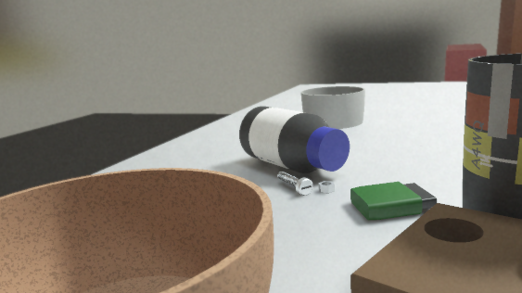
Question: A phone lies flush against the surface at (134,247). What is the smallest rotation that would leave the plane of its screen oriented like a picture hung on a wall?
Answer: 25 deg

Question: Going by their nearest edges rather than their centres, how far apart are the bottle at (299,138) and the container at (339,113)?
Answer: 9 cm

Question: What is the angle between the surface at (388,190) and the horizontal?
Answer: 0 deg

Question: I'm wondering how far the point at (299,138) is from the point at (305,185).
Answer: 4 cm

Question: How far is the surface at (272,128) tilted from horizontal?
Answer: 55 deg

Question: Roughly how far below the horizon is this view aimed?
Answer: 14 deg

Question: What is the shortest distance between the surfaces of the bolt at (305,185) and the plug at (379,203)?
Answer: 3 cm

